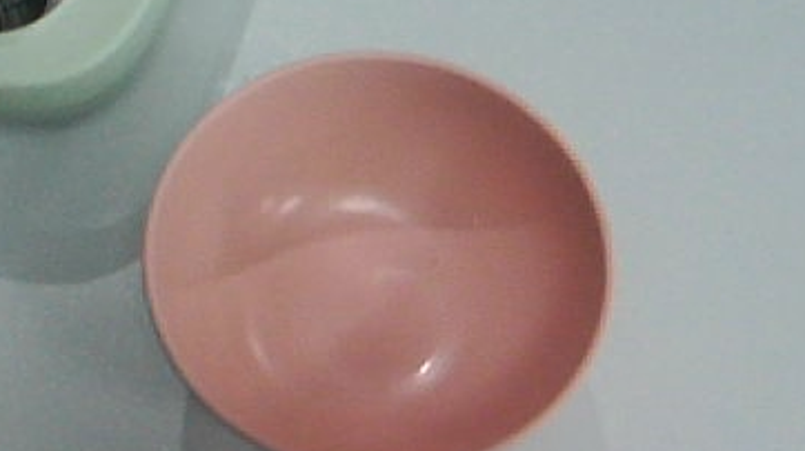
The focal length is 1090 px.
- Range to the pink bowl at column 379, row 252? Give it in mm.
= 363
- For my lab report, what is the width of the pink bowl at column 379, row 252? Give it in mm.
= 130
